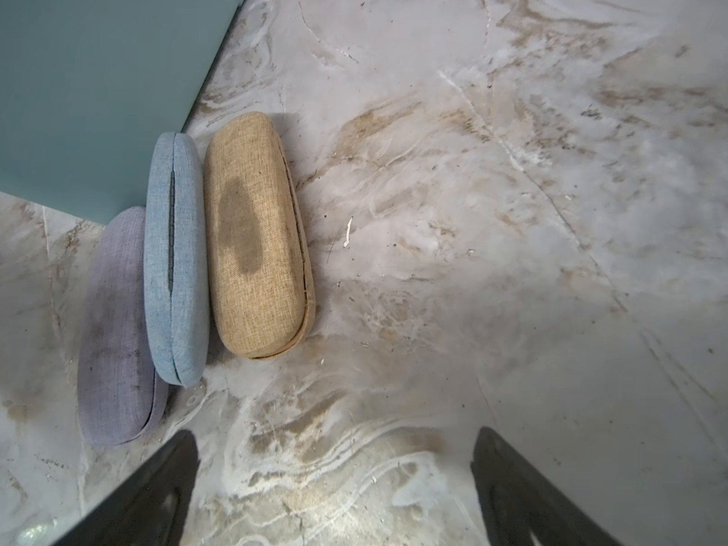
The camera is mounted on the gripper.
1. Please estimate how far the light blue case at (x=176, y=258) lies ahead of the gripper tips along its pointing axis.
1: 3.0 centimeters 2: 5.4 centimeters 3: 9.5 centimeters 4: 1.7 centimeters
3
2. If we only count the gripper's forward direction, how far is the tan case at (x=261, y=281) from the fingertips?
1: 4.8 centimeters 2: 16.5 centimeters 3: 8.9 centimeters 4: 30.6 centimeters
3
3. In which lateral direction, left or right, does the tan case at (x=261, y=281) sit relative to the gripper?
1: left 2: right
1
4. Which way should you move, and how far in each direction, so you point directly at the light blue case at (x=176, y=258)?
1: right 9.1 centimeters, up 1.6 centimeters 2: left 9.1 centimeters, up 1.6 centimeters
2
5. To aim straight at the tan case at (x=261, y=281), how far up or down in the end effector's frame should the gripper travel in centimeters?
up 0.6 centimeters
